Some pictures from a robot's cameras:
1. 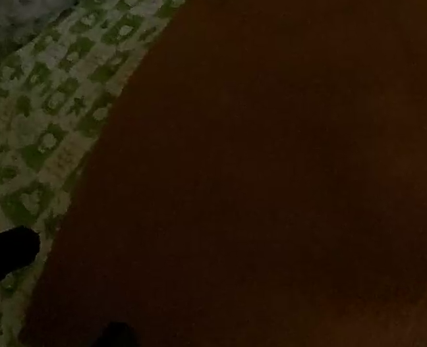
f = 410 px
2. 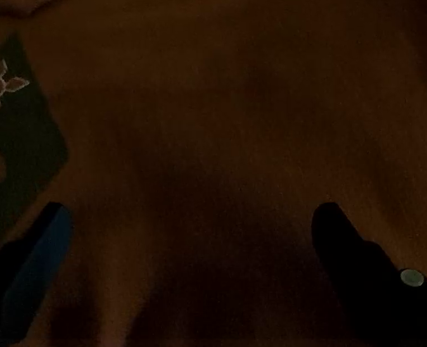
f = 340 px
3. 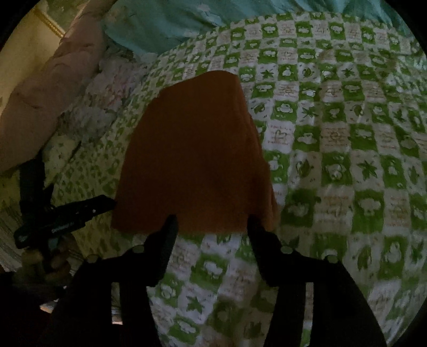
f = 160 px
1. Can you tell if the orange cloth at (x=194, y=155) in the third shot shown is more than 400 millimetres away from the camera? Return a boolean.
false
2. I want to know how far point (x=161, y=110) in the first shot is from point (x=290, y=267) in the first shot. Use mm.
Around 121 millimetres.
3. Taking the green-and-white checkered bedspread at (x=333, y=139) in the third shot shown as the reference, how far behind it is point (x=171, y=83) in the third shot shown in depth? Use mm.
215 millimetres farther.
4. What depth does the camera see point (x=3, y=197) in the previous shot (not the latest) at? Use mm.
Around 210 millimetres.
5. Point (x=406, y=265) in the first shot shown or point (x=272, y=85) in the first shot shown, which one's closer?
It looks like point (x=406, y=265) in the first shot shown is nearer.
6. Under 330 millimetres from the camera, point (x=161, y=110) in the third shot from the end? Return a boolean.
true
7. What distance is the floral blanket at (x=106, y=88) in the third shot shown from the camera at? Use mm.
Depth: 434 millimetres.
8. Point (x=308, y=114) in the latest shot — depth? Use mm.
I'd say 195 millimetres.
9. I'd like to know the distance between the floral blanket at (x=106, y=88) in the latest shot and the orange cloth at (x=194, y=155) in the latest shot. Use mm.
That's roughly 513 millimetres.
